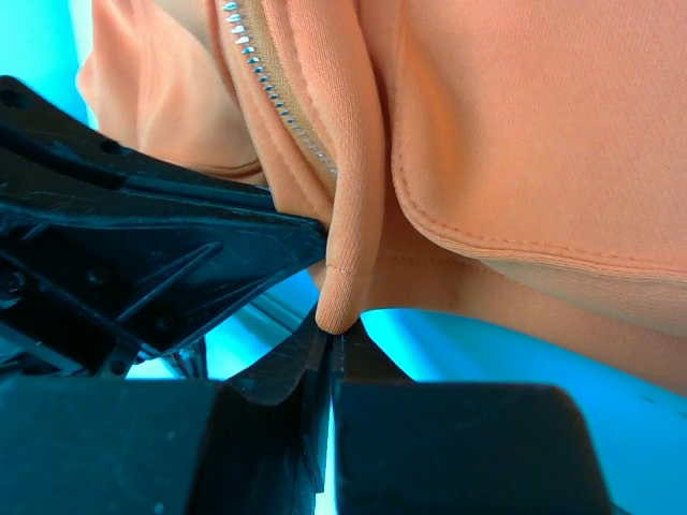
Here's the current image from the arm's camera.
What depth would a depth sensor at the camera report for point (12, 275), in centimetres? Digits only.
12.8
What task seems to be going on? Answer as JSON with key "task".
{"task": "handling a garment"}
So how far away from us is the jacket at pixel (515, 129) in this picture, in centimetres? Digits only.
10.3
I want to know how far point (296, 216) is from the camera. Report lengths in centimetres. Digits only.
13.7
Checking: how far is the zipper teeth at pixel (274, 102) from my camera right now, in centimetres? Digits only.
11.4
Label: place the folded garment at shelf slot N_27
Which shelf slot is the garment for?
The garment should go at shelf slot N_27.
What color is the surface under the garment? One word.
Blue
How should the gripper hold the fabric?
Gently, without snagging the zipper.
